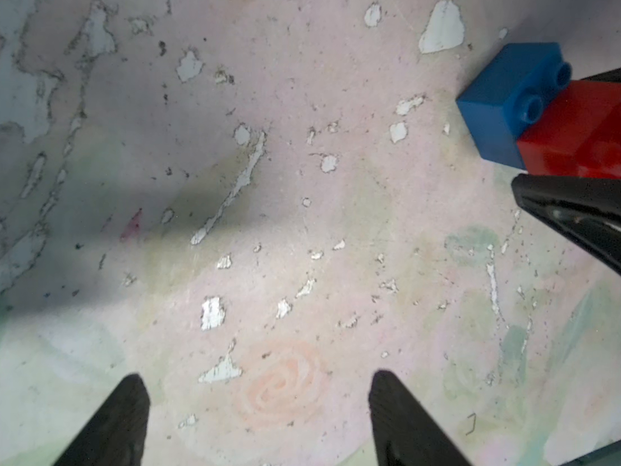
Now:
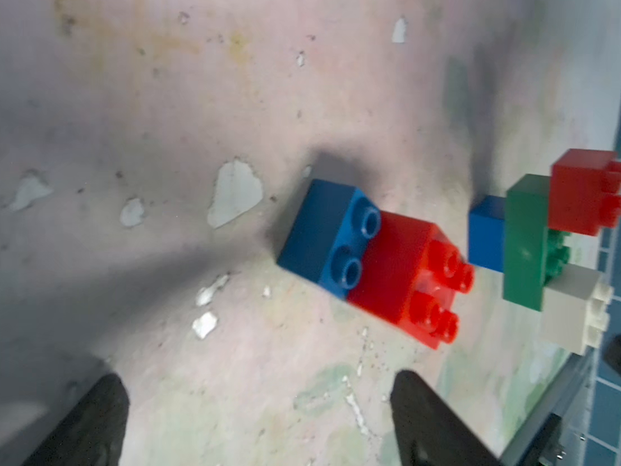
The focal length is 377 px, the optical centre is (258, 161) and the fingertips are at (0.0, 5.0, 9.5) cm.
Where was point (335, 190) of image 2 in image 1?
[528, 49]
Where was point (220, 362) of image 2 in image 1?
[401, 169]
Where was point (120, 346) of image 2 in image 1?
[343, 118]
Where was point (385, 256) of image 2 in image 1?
[567, 114]
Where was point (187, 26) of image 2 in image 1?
out of view
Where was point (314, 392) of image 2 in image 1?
[462, 242]
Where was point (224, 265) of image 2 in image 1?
[421, 88]
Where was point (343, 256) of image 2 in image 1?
[527, 95]
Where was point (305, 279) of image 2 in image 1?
[477, 135]
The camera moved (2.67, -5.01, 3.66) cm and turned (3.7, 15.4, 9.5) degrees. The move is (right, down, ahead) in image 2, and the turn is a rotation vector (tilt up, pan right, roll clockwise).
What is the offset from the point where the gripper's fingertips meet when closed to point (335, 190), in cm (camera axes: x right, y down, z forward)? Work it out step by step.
In image 1: (528, 49)
Lens distortion: small, but non-square pixels can throw off triangulation
Depth by eye ~ 12.4 cm
Right of the camera = (x - centre x) * depth / focal length = (335 - 258) * 12.4 / 377 = 2.5 cm
Down from the camera = (y - centre y) * depth / focal length = (190 - 161) * 12.4 / 377 = 1.0 cm
From the fingertips = (right, down, depth) - fingertips = (2.5, 1.0, 12.4) - (0.0, 5.0, 9.5) = (2.5, -4.0, 2.9) cm
Between the fingers? no
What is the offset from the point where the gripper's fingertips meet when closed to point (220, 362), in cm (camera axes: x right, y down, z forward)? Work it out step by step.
In image 1: (401, 169)
Lens distortion: small
Without the rotation = (401, 169) rotated by (-3.7, -15.4, -9.5) degrees = (295, 178)
Parallax in y = 178 - 362 = -184 px
Pixels from centre = 178 - 161 = 17 px
Depth = (focal length * move down - pixels from centre * move ahead) / parallax = (377 * (-5.01) - 17 * 3.66) / (-184) = (-1888.77 - 62.22) / (-184) = -1950.99 / (-184) = 10.6 cm
Right of the camera ~ -1.0 cm
Down from the camera ~ 5.2 cm
From the fingertips = (right, down, depth) - fingertips = (-1.0, 5.2, 10.6) - (0.0, 5.0, 9.5) = (-1.0, 0.2, 1.1) cm
Between the fingers? maybe
